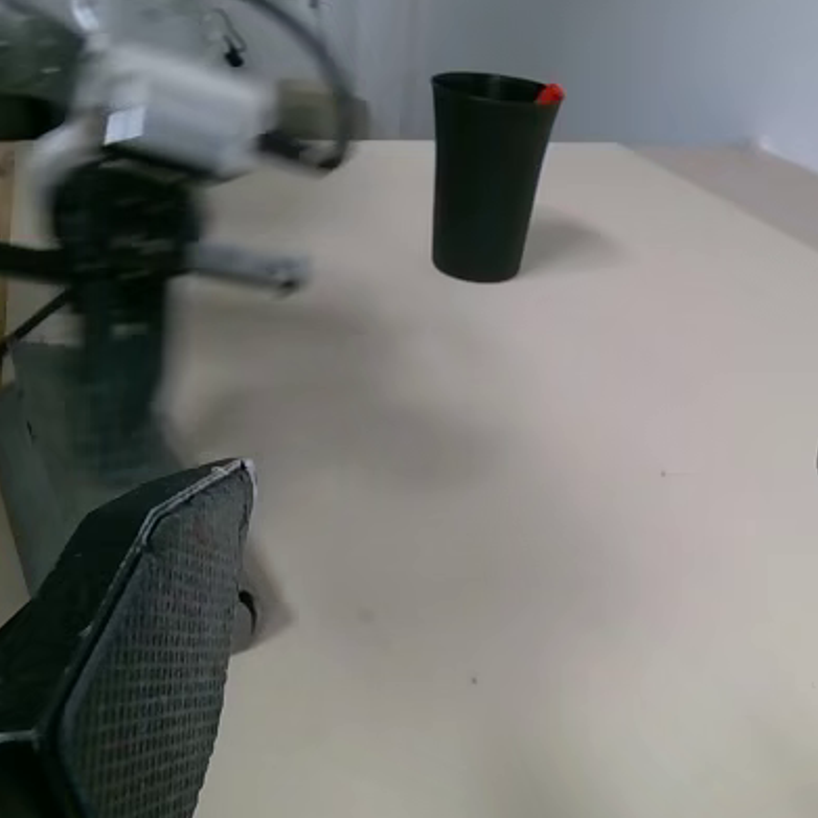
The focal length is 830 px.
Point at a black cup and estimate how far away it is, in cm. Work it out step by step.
Pixel: (473, 199)
Edges: (436, 177), (538, 177)
Size in pixels = 538 - 436 = 102 px
Physical size ≈ 6.2 cm
Depth = focal length · physical size / size in pixels = 830 · 6.2 / 102 = 50.5 cm
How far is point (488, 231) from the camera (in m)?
0.51
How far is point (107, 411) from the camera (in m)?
0.29
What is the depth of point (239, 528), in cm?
9.7
